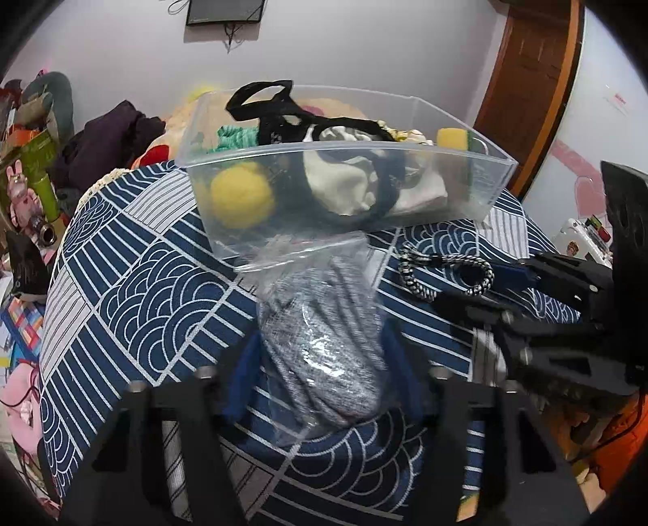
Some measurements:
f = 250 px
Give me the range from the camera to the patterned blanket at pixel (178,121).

Around 20.6 inches.

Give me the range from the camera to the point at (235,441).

Around 3.4 inches.

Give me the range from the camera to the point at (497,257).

Around 7.4 inches.

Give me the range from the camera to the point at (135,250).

Around 5.6 inches.

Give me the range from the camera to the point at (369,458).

Around 3.4 inches.

